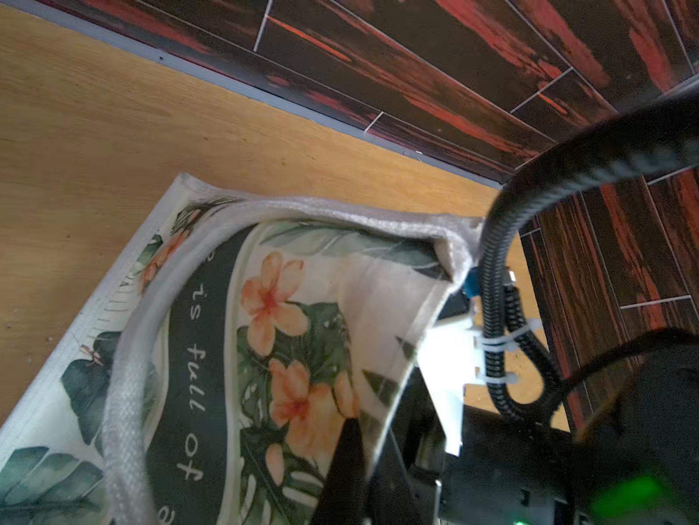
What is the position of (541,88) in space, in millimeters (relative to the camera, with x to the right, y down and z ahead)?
(350, -296, 524)

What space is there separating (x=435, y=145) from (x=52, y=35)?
60.1 centimetres

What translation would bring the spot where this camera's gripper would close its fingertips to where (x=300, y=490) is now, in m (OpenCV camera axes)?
(-0.019, 0.019, 0.002)

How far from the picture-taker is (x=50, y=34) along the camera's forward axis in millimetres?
325

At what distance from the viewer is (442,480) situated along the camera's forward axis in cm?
14.4

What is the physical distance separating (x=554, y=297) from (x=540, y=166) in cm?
87.7

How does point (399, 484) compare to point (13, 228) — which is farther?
point (13, 228)

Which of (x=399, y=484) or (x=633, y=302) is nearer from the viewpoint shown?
(x=399, y=484)

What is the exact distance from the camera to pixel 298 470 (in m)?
0.100

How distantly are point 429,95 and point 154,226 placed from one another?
46.5 cm

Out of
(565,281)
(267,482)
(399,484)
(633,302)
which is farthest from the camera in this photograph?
(565,281)

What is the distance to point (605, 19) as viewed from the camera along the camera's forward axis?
0.411 m

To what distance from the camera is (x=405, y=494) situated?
63mm

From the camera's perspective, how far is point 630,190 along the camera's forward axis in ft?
2.117

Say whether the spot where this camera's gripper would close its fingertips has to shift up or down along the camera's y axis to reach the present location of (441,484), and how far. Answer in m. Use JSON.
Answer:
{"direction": "down", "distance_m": 0.051}

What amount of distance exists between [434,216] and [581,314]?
0.835 m

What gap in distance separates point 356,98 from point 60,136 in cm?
38.7

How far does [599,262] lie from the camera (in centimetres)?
69.1

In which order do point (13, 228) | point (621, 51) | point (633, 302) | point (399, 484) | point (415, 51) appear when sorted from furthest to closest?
point (633, 302)
point (621, 51)
point (415, 51)
point (13, 228)
point (399, 484)

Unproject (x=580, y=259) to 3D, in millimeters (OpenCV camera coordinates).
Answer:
(587, -8, 723)

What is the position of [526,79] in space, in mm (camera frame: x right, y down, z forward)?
(309, -297, 502)

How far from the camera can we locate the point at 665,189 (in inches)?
23.52

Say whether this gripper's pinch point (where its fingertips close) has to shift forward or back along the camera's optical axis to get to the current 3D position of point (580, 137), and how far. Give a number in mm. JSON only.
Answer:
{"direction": "back", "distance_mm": 37}

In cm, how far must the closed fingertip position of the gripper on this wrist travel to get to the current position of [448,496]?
8.7

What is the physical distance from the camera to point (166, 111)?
366 mm

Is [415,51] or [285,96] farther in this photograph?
[285,96]

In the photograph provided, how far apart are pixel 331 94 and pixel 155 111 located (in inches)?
10.07
